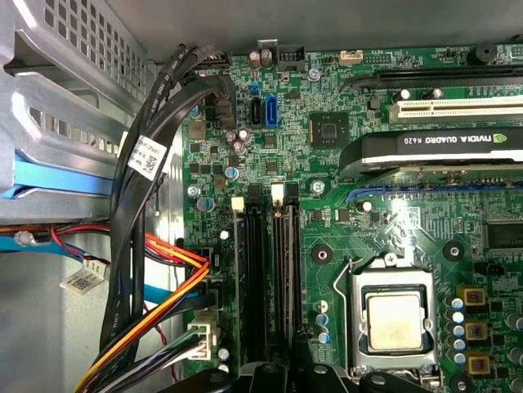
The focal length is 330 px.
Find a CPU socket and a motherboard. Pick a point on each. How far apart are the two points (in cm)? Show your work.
CPU socket: pixel (393, 307), depth ≈ 17.8 cm
Motherboard: pixel (355, 214), depth ≈ 18.6 cm
Offset in the image plane ≈ 5.4 cm
Depth offset = 18.6 - 17.8 = 0.8 cm
Distance = sqrt(offset in the image plane^2 + depth offset^2) = sqrt(5.4^2 + 0.8^2) = 5.5 cm
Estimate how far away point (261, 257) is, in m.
0.173
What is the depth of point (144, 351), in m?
0.202
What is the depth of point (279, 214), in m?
0.177
